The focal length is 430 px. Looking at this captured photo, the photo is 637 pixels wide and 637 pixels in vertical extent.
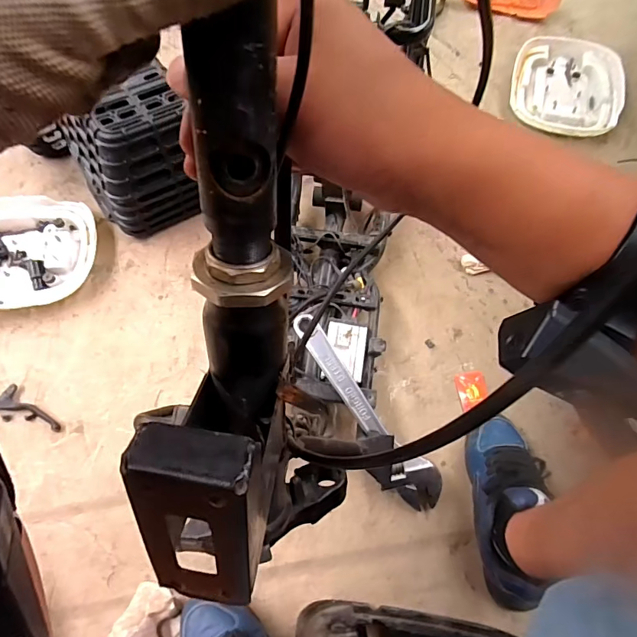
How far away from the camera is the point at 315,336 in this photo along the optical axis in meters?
0.70

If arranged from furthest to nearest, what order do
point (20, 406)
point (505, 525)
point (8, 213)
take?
point (8, 213), point (20, 406), point (505, 525)

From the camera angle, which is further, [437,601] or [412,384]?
[412,384]

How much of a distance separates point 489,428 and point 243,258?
68.3cm

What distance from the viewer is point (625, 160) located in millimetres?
1077

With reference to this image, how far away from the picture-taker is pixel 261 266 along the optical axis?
7.12 inches

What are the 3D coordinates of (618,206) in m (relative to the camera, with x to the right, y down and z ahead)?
(0.118, -0.044, 0.168)

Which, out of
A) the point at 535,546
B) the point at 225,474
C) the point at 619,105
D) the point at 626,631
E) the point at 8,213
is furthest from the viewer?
the point at 619,105

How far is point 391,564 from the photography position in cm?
66.1

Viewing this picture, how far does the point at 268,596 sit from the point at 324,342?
396 millimetres

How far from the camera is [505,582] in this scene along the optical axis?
22.53 inches

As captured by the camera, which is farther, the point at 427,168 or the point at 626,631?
the point at 626,631

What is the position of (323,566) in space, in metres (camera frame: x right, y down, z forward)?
(0.008, 0.386, 0.656)

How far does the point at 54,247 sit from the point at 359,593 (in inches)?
35.21

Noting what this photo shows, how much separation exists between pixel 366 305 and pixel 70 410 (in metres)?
0.58

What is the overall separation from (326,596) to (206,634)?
0.580ft

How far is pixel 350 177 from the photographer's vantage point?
0.581ft

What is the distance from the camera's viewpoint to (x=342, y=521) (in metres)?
0.69

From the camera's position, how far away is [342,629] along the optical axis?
0.55 m

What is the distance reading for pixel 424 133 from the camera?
0.16 metres

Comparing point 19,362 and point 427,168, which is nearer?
point 427,168

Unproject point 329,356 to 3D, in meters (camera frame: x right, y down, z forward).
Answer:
(0.019, 0.063, 0.697)

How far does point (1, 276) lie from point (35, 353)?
217 millimetres
